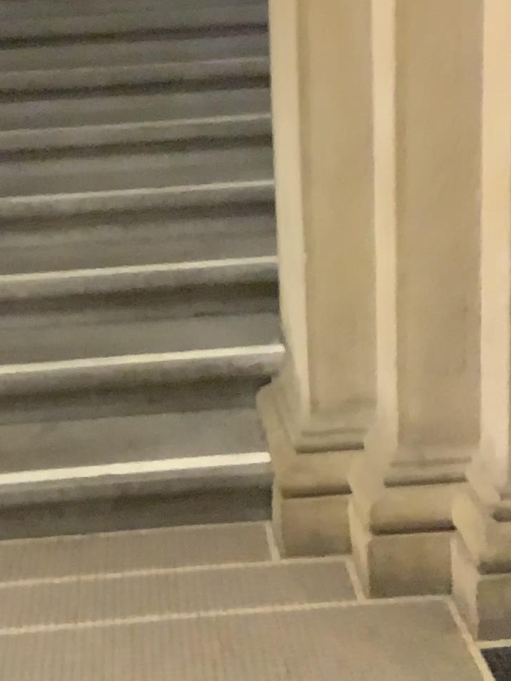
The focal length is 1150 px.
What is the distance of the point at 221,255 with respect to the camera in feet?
11.2

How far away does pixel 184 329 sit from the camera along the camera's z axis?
10.4 feet

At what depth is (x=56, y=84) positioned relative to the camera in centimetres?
396

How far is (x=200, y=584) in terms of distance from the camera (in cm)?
259

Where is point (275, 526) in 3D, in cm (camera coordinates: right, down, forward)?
(4, 42, 268)

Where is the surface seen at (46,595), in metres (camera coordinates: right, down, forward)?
(-0.46, 0.56, 2.56)

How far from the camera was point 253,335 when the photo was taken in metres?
3.16

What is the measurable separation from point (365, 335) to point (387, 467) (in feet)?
0.97

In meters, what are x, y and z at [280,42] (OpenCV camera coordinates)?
(0.06, -0.71, 2.68)

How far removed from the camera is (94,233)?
11.4 feet

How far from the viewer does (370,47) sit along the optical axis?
2.35 meters

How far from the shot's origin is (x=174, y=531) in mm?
2788

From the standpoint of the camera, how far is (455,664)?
7.59 ft
